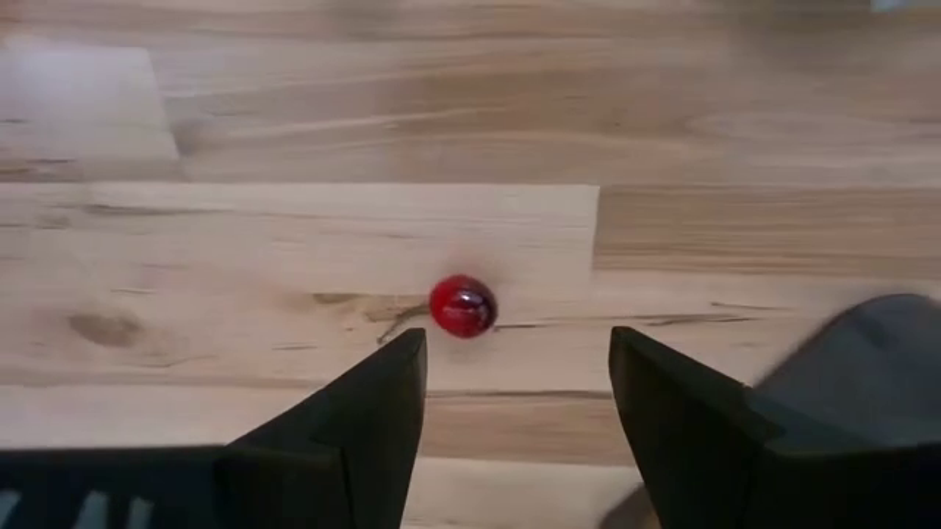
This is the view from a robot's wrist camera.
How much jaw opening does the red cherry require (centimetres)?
2.3

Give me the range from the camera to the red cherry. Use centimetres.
16.4

